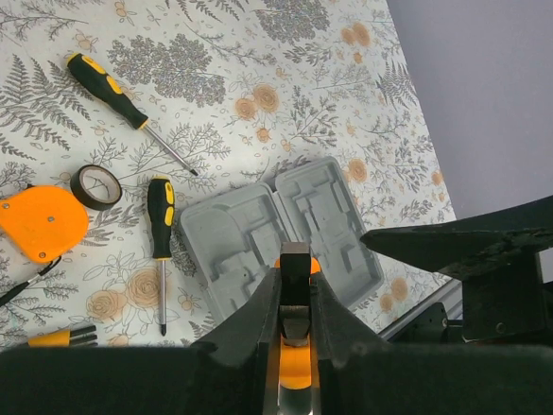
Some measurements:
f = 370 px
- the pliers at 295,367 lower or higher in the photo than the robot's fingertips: lower
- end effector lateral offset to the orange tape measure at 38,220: left: 21.4 cm
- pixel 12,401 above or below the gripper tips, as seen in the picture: below
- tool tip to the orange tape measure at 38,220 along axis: 11.7 cm
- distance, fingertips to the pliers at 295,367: 3.9 cm
